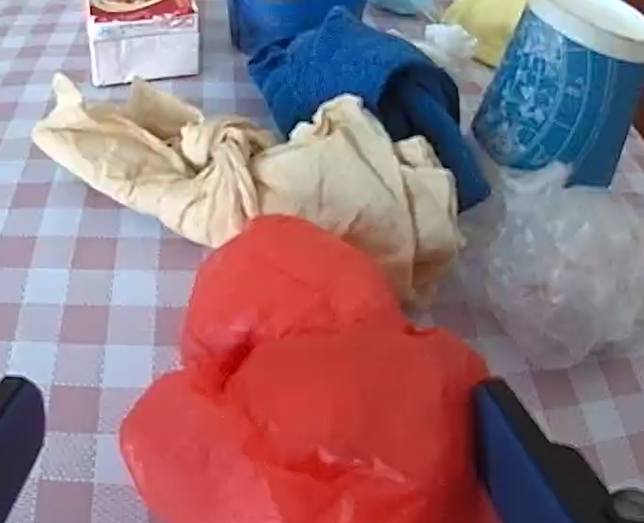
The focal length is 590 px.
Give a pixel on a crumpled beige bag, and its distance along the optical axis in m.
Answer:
(255, 174), 0.177 m

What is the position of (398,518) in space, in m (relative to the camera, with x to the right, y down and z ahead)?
(0.014, 0.043, 0.091)

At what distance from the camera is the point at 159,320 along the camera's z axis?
170 millimetres

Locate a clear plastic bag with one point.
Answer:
(577, 273)

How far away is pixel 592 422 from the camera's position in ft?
0.546

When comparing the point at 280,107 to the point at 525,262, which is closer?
the point at 525,262

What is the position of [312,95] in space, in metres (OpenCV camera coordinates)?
(-0.003, -0.058, 0.196)

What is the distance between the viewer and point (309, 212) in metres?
0.171

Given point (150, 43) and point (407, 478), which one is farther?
point (150, 43)

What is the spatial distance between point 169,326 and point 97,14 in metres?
0.159

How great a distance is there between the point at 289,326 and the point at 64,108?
4.84 inches

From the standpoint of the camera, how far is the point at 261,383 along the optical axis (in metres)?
0.109

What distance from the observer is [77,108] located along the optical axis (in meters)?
0.182

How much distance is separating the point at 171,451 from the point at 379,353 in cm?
4.5

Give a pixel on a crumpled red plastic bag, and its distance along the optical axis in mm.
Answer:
(312,435), 98 mm

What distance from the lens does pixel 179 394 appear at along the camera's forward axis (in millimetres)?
114

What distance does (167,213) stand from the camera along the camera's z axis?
17.9 centimetres

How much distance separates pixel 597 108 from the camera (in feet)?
0.617

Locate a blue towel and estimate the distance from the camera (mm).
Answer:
[359,79], 179 mm

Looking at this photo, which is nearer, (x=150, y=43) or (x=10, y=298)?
(x=10, y=298)

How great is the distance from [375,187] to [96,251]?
95 millimetres

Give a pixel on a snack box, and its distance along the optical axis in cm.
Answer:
(136, 12), 24.0 cm
